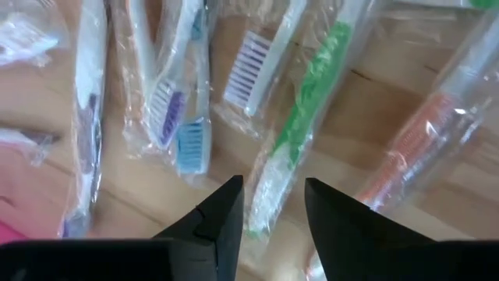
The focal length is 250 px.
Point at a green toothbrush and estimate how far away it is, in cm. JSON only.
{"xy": [326, 65], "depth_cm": 9.8}
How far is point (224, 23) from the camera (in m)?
0.104
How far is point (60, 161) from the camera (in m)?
0.173
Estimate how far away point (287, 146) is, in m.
0.113
